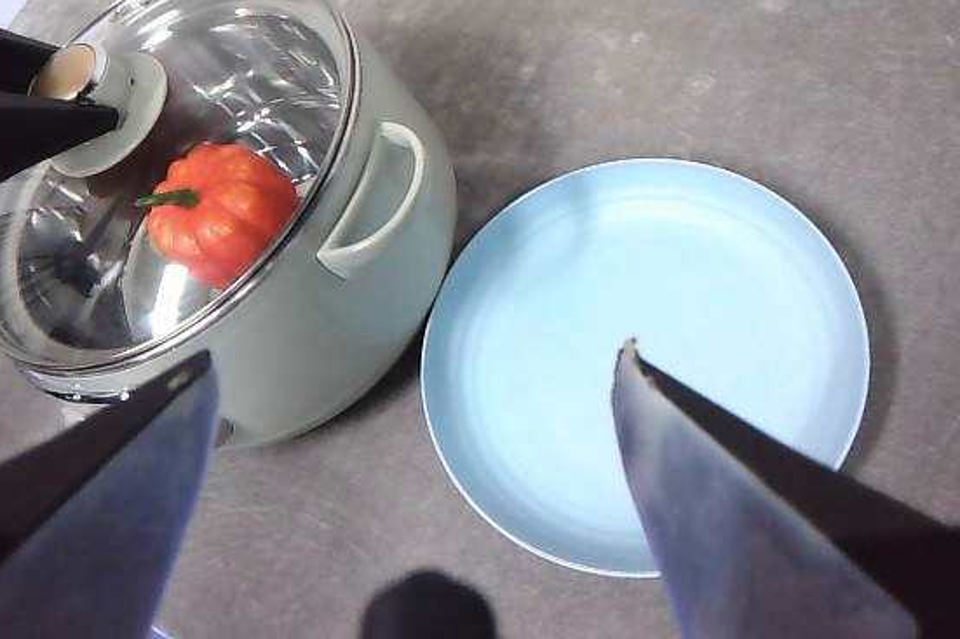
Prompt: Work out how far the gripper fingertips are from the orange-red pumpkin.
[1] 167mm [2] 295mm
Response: 2

